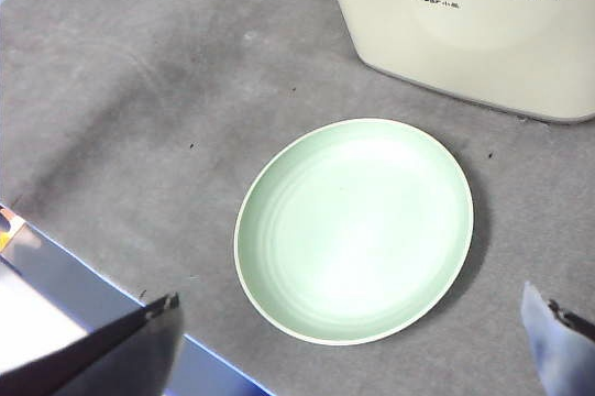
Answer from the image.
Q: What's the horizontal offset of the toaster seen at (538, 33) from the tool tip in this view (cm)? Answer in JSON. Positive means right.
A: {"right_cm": 12.0}
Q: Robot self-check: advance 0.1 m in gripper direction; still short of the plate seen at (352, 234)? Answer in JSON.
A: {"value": true}
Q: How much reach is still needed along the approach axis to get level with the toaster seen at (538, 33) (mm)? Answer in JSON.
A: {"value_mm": 232}
